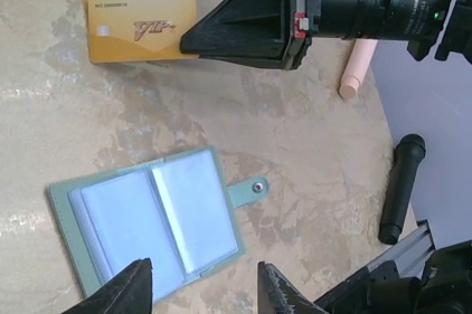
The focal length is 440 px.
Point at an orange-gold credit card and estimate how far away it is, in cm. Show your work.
Pixel: (132, 29)
Edges: (88, 30), (190, 27)
Size in the image = √((190 − 88)² + (30 − 27)²) = 102 px
Physical size ≈ 7.9 cm
Depth = focal length × physical size / size in the image = 440 × 7.9 / 102 = 34.1 cm
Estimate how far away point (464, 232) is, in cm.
75.1
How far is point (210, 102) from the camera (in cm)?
43.0
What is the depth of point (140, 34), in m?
0.338
